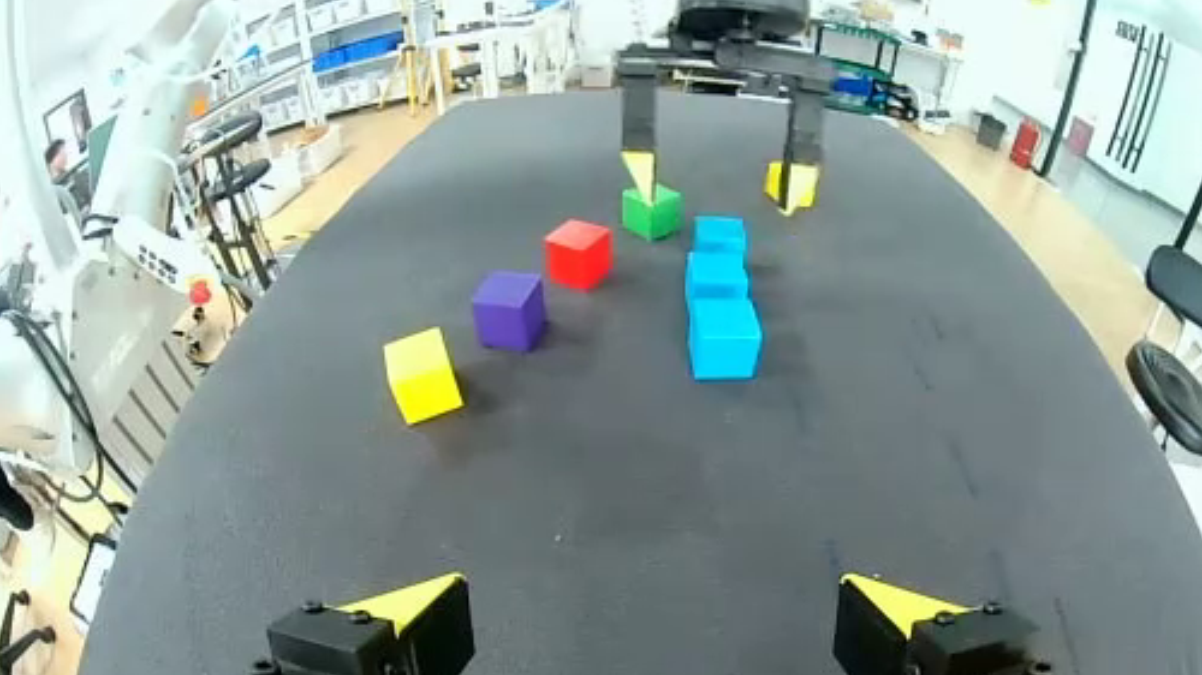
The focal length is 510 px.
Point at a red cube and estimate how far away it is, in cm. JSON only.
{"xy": [578, 248], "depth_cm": 28.2}
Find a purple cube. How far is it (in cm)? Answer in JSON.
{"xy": [508, 301], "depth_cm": 24.4}
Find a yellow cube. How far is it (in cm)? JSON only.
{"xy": [419, 363], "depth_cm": 21.2}
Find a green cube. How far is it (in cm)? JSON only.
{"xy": [652, 219], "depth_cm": 33.6}
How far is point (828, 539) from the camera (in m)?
0.199
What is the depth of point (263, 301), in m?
0.293
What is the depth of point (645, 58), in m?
0.253
